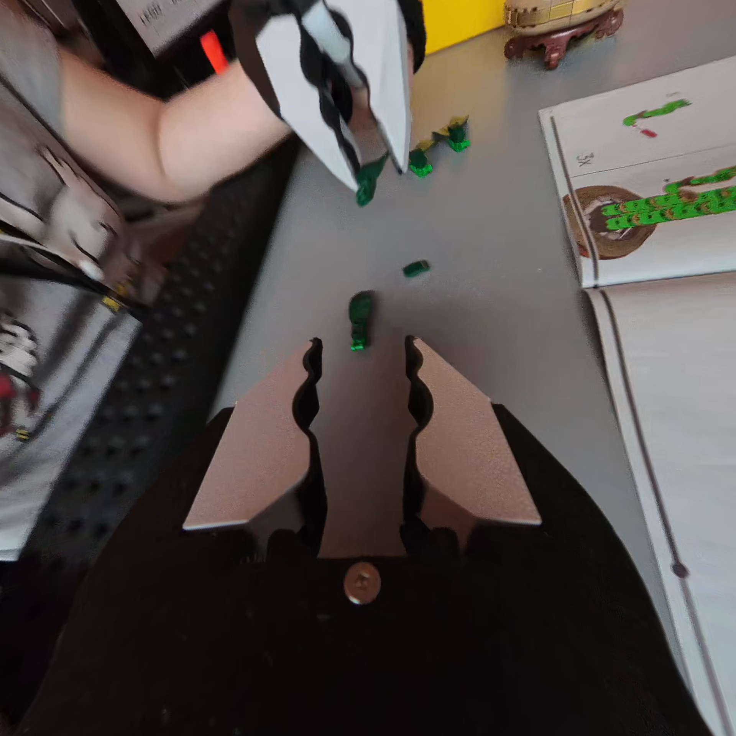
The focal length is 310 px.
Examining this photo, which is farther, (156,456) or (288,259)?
(288,259)

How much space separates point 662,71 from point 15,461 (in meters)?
0.600

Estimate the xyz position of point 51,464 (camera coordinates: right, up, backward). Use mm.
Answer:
(-276, -84, -269)

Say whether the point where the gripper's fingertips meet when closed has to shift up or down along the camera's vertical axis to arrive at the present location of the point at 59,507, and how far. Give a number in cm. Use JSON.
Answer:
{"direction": "down", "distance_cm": 10.0}

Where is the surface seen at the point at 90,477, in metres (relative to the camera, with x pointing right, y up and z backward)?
(-0.176, -0.069, -0.196)

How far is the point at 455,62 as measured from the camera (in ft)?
1.162

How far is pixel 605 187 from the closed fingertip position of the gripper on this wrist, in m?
0.196

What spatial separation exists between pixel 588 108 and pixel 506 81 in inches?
4.06

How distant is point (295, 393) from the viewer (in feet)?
0.321

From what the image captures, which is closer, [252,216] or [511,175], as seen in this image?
[511,175]

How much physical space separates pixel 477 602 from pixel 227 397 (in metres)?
0.210

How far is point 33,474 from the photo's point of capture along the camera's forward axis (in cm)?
26.5

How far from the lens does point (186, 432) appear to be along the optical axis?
199 millimetres

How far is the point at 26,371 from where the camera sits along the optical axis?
9.46 inches

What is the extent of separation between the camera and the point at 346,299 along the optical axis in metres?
0.232

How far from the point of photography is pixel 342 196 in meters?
0.298

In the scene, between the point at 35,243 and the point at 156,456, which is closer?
the point at 156,456

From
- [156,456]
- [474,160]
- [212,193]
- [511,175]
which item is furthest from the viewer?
[212,193]

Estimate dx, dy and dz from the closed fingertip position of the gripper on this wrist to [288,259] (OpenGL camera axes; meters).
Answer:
(-0.069, 0.084, -0.124)

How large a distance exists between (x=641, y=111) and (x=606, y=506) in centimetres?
28.2

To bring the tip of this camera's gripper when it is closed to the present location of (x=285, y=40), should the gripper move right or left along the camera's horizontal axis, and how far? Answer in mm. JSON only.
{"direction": "left", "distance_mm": 39}

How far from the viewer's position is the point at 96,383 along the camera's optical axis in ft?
0.910

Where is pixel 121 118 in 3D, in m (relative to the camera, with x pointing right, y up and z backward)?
(-0.251, 0.254, -0.315)

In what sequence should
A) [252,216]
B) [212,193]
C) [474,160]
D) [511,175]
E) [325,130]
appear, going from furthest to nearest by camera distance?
[212,193] → [252,216] → [474,160] → [511,175] → [325,130]

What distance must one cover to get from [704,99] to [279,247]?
332mm

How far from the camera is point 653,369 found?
0.144 m

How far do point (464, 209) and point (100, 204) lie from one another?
0.350m
